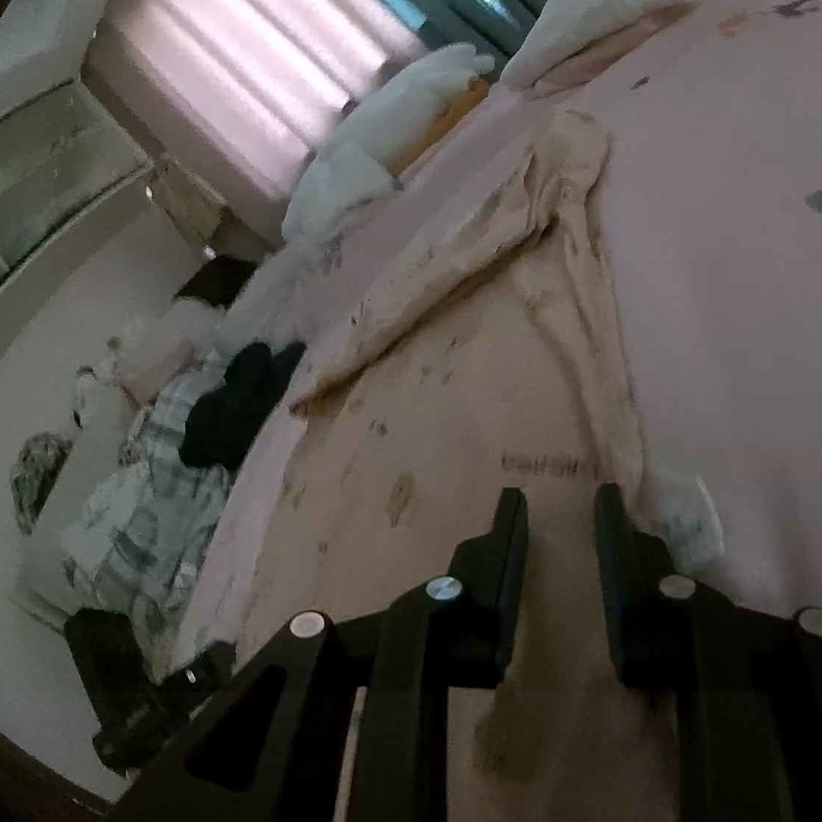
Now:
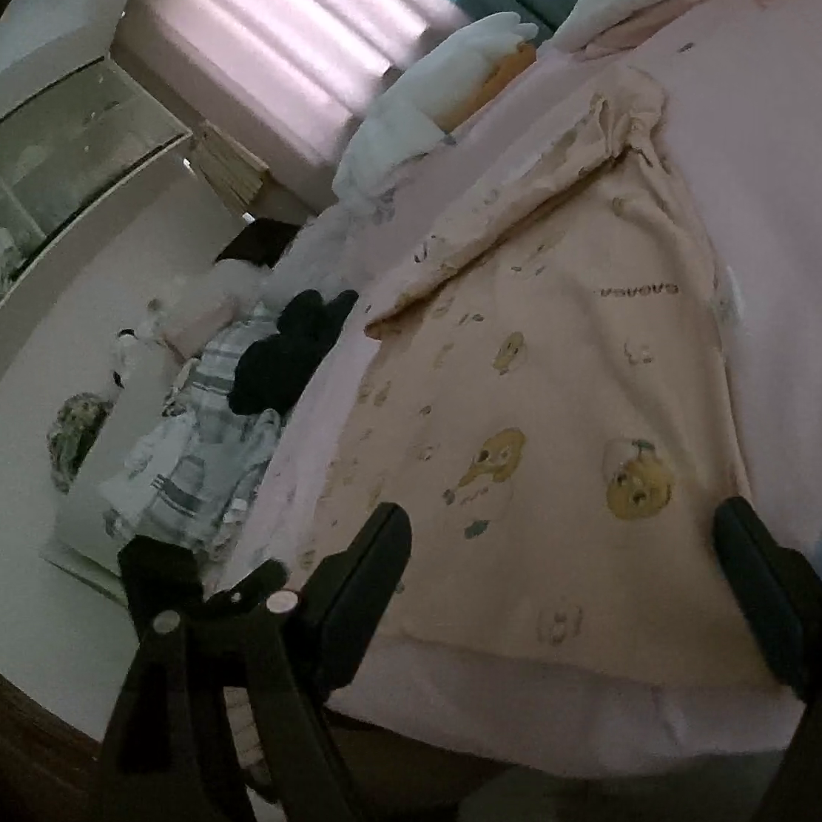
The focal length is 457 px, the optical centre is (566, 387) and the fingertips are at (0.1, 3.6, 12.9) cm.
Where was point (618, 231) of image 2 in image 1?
[528, 353]
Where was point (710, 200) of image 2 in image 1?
[640, 320]
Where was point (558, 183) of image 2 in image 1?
[474, 262]
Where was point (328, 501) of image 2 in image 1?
[252, 607]
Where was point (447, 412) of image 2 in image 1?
[342, 556]
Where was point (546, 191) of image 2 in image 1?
[461, 273]
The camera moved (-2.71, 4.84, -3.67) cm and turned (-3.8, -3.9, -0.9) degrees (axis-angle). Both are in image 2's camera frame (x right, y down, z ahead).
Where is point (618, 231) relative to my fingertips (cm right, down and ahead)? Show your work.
Match in image 1: (528, 353)
Lens distortion: too large to triangulate
Estimated depth ≈ 20.8 cm
Right of the camera ≈ 2.5 cm
Down from the camera ≈ -7.4 cm
From the fingertips = (right, down, depth) - fingertips = (2.5, -7.4, 20.8) - (0.1, 3.6, 12.9) = (2.4, -11.0, 7.9) cm
Would the fingertips close on that exact spot? no
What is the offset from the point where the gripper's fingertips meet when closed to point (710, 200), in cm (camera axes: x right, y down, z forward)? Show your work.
Match in image 1: (640, 320)
Lens distortion: too large to triangulate
Estimated depth ≈ 17.4 cm
Right of the camera ≈ 6.1 cm
Down from the camera ≈ -7.9 cm
From the fingertips = (right, down, depth) - fingertips = (6.1, -7.9, 17.4) - (0.1, 3.6, 12.9) = (6.0, -11.5, 4.5) cm
Would the fingertips close on that exact spot? no
